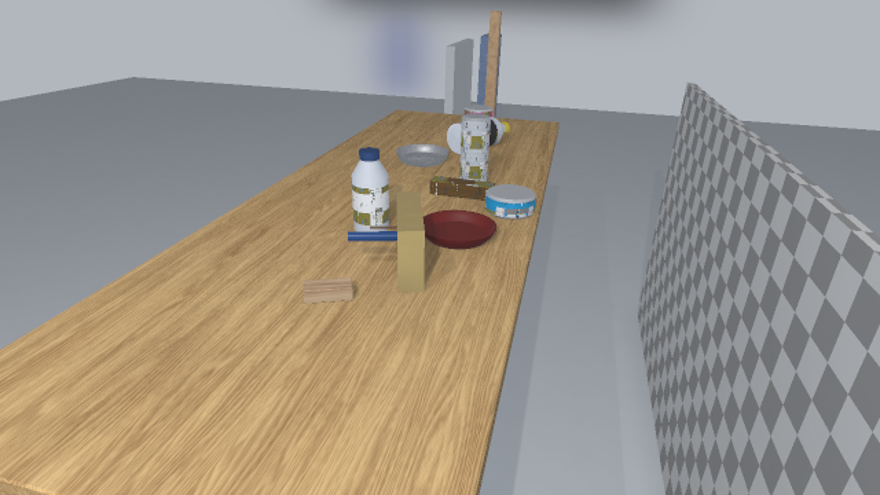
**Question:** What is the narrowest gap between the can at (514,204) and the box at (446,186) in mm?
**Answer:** 9 mm

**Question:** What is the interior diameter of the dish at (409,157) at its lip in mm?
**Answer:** 109 mm

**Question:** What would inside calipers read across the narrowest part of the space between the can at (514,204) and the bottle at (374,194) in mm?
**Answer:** 173 mm

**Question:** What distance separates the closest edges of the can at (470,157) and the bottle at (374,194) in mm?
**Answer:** 221 mm

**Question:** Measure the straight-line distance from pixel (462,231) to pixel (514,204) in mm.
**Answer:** 109 mm

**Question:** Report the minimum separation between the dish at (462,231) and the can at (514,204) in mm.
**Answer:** 43 mm

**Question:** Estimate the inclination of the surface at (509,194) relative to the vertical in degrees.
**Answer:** 88°

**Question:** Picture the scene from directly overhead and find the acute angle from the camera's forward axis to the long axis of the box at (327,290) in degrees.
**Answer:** 79°

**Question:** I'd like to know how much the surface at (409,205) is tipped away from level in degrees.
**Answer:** 0°

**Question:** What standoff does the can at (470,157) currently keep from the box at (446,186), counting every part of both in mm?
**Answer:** 18 mm

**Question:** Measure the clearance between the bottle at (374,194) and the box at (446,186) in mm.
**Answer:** 155 mm

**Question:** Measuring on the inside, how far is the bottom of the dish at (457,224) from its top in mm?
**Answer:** 15 mm

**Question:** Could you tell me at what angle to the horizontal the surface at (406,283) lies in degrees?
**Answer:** 90°

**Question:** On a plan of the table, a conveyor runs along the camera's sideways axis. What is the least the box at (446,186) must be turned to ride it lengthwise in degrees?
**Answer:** 16°

